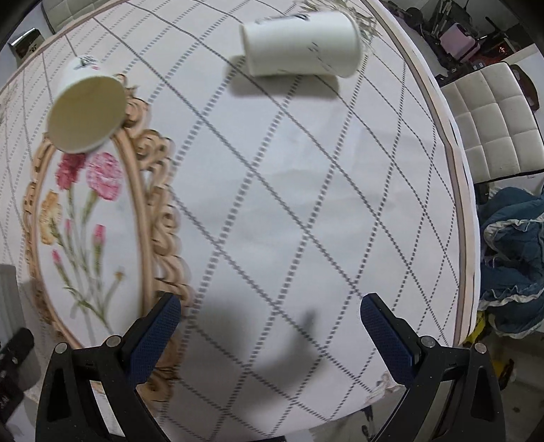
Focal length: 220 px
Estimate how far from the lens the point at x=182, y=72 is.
~0.143 m

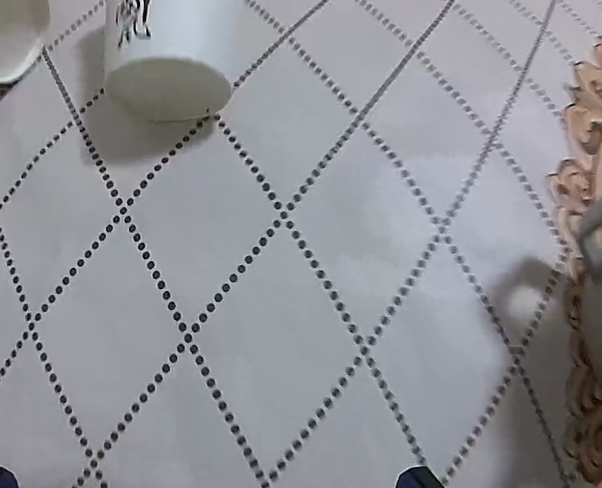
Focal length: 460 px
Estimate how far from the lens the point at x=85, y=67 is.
~0.209 m

